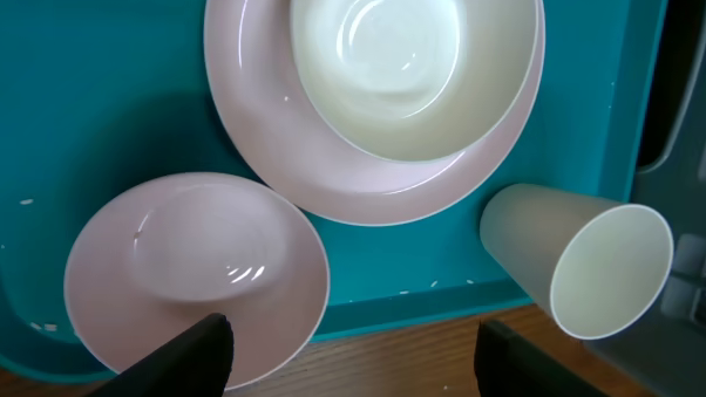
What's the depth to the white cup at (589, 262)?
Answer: 8.7 inches.
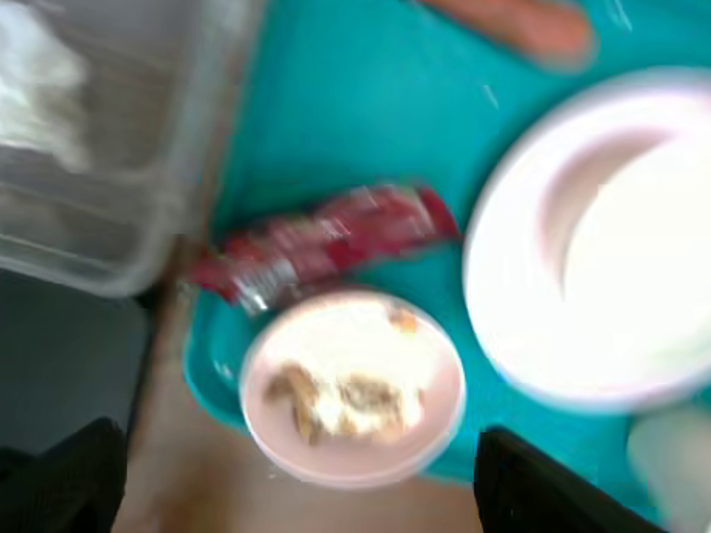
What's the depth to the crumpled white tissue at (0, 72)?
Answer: 8.0 inches.
